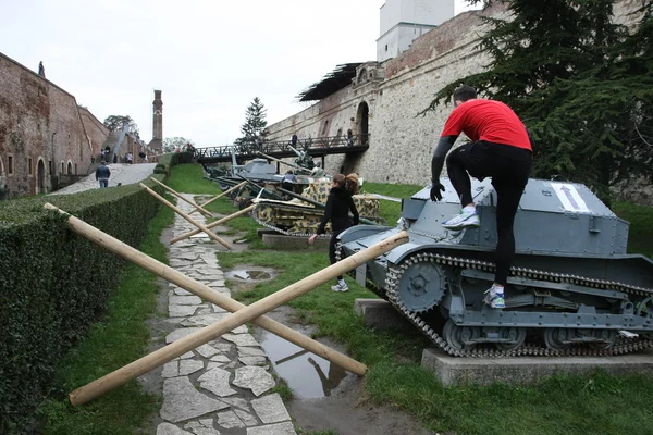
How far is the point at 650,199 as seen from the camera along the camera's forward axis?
12.4 m

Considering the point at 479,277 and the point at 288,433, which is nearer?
the point at 288,433

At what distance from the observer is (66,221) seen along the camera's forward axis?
149 inches

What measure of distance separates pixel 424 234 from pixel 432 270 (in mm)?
999

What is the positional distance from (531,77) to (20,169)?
21.6 m

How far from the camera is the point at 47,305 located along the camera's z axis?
135 inches

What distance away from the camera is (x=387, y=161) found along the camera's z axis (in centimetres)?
3047

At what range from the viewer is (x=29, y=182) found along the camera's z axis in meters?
22.8

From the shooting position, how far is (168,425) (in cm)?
331

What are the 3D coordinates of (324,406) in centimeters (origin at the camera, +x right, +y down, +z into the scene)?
(-1, 150, 383)

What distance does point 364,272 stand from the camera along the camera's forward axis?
4680mm

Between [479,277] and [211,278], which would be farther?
[211,278]

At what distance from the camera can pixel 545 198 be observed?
14.5 feet

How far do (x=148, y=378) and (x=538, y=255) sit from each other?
3.51 meters

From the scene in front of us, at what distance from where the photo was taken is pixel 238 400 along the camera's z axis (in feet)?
12.3

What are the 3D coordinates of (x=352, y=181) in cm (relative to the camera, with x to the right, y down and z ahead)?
(37, -53, 696)

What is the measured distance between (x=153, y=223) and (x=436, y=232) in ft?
35.2

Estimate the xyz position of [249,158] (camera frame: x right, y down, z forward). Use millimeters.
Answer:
(-5695, -4402, 35844)

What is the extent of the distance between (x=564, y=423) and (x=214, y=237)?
789 cm

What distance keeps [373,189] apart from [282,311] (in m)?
21.1

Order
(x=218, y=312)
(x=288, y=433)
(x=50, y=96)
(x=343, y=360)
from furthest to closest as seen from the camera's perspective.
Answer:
1. (x=50, y=96)
2. (x=218, y=312)
3. (x=343, y=360)
4. (x=288, y=433)

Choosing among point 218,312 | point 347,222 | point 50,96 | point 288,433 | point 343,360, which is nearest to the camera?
point 288,433

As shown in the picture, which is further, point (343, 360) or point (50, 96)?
point (50, 96)
